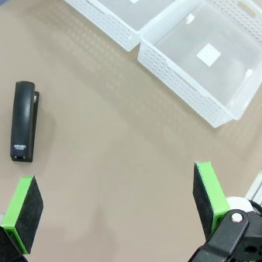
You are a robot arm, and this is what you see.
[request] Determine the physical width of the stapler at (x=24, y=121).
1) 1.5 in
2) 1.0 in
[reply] 1)
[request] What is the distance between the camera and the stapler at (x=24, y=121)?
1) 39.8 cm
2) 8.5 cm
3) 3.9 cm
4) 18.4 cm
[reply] 1)
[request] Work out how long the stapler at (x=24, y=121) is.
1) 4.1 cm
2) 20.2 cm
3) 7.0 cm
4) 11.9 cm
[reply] 4)
